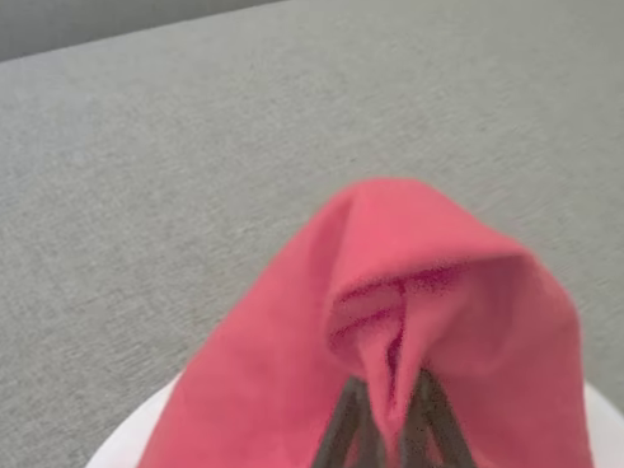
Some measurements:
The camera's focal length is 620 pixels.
**How much distance separates the camera from point x=217, y=71? Roughly is fine. Write numbers in words.**
thirty-two centimetres

**What distance separates point x=123, y=258 from the camera? Roughly is fine. Write numbers in words.**
twenty-three centimetres

**Judge whether point x=1, y=378 lies more than 40 centimetres away from the camera. Write 1 for yes and 0 for no.**
0

**What's the camera's distance to point x=426, y=69? Roughly is fine. Write numbers in words.**
thirty-four centimetres

